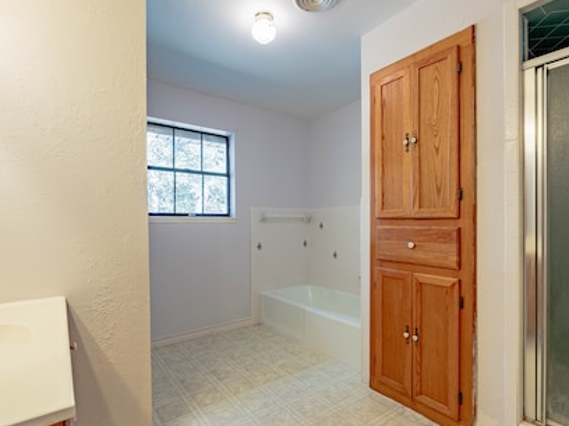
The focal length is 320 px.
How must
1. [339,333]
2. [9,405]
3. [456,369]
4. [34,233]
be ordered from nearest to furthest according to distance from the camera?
[9,405]
[34,233]
[456,369]
[339,333]

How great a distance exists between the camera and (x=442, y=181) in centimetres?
168

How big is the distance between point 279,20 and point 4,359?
209 cm

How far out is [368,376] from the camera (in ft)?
6.83

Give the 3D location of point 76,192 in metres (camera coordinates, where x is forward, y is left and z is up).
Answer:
(1.38, 0.90, 0.08)

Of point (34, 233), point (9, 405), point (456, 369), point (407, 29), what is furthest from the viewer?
point (407, 29)

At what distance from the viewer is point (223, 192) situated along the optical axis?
344 cm

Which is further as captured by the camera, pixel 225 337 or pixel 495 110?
pixel 225 337

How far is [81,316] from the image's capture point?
1.38 metres

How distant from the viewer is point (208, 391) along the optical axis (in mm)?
2046

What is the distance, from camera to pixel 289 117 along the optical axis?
386 cm

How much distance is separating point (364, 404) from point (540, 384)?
897 millimetres

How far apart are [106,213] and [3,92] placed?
0.58 metres

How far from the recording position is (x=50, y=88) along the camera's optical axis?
1.34m

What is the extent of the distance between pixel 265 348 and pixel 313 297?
40.8 inches

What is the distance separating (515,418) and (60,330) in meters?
1.88

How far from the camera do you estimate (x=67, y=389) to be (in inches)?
26.8

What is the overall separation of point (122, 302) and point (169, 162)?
1.89 metres

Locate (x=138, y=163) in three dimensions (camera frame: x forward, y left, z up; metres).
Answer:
(1.53, 0.69, 0.23)

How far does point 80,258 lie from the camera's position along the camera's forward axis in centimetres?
139

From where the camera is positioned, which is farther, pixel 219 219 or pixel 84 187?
pixel 219 219

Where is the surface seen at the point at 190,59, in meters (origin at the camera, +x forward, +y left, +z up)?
(2.49, 0.72, 1.17)
